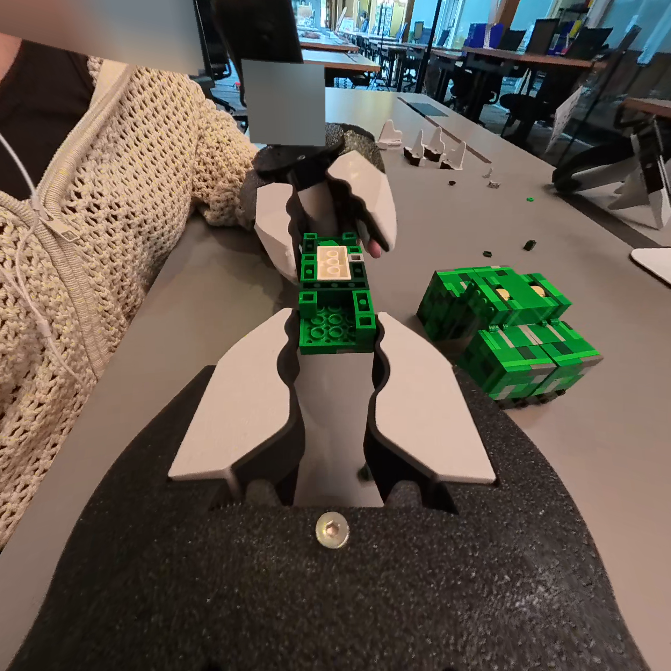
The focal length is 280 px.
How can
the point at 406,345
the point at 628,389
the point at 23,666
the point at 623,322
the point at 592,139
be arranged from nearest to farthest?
the point at 23,666 → the point at 406,345 → the point at 628,389 → the point at 623,322 → the point at 592,139

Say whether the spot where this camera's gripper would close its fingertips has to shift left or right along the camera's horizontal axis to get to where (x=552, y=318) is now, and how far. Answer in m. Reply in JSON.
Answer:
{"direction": "right", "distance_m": 0.141}

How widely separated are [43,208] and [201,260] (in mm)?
123

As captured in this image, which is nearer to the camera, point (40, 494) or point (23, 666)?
point (23, 666)

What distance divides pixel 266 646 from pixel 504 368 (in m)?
0.159

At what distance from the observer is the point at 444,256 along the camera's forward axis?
12.72 inches

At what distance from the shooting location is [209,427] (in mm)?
72

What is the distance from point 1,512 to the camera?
0.192 metres

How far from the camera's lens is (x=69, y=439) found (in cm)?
16.2

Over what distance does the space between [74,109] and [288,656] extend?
31.9 cm

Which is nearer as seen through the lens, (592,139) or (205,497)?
(205,497)

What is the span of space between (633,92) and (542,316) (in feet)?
18.612

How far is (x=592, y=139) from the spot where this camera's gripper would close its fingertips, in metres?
5.645

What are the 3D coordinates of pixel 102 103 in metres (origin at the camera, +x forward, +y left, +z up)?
(0.208, 0.172, 0.171)

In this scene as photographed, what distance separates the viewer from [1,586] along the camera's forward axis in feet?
0.393

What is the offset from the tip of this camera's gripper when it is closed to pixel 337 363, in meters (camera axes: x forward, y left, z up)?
(0.068, -0.001, -0.031)

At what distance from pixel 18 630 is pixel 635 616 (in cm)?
26.1

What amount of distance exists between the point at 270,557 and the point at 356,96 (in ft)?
5.176

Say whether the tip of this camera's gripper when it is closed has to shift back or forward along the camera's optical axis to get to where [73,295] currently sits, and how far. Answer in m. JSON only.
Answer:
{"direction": "forward", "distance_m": 0.045}

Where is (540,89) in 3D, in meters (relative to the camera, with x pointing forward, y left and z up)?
(2.525, -1.839, 2.205)

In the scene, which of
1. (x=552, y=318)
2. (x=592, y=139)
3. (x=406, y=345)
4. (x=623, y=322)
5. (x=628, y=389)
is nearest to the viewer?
(x=406, y=345)

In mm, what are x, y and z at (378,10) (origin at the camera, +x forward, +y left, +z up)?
(4818, -739, 5560)

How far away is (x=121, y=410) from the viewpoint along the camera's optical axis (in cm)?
17.6

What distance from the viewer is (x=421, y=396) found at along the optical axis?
8.1 centimetres

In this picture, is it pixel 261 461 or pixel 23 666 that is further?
pixel 261 461

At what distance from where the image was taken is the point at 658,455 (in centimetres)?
17.8

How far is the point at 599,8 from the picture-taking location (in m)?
3.612
